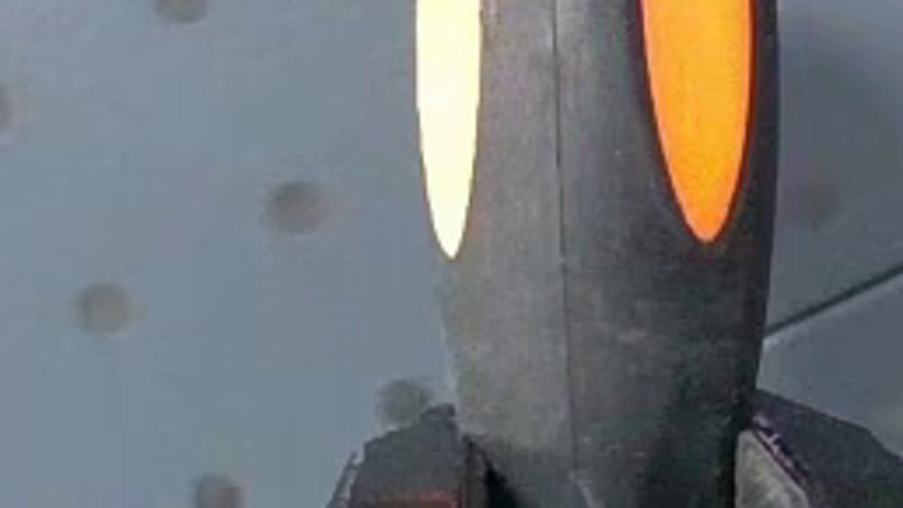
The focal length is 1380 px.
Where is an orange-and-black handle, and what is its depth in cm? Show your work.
Position in the image: (589, 215)
Edge pixels: (439, 246), (771, 246)
Span in the image = 771 - 439 = 332 px
True span ≈ 2.1 cm
Depth = focal length · true span / span in the image = 1380 · 2.1 / 332 = 8.7 cm
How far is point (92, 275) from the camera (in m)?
0.16
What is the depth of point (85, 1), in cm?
15.6
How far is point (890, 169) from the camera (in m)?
0.15
